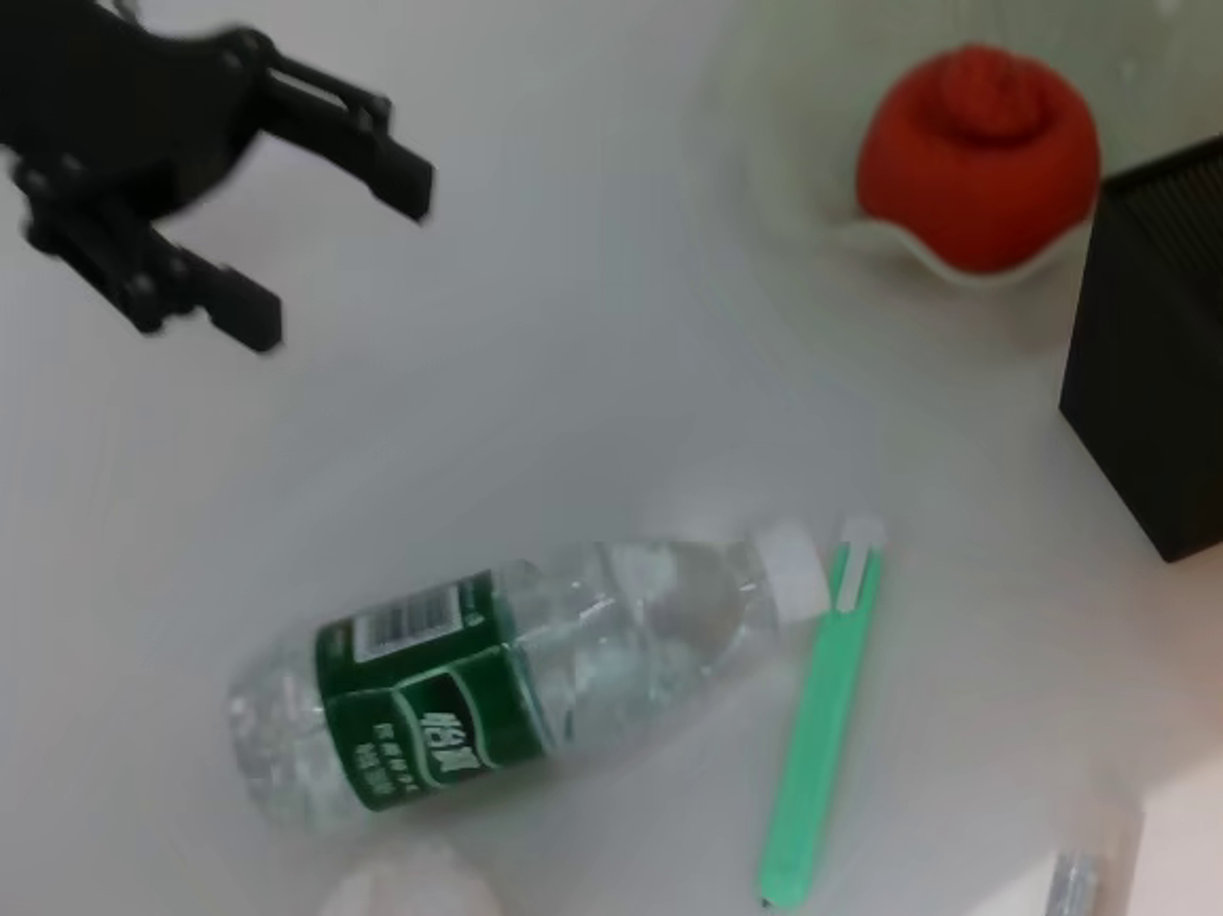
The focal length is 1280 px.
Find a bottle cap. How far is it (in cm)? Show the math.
Location: (788, 551)
Edges: (777, 523), (809, 617)
Span in pixels = √((809 - 777)² + (617 - 523)²) = 99 px
Actual span ≈ 3.4 cm
Depth = focal length × actual span / span in pixels = 1280 × 3.4 / 99 = 44.0 cm
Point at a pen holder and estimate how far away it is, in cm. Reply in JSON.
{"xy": [1211, 360], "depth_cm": 33.3}
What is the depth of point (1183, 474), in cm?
37.4
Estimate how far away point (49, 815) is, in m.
0.420
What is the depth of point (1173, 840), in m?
0.365
